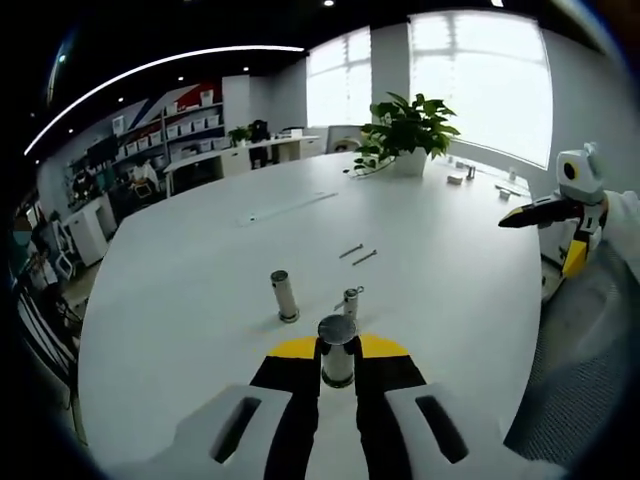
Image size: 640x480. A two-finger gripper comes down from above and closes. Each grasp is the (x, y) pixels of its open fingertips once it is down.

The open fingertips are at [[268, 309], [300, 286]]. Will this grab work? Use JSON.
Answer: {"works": true}

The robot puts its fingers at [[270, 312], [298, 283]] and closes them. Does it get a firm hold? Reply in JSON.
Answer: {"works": true}

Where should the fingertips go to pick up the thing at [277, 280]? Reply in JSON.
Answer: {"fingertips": [[267, 301], [302, 293]]}

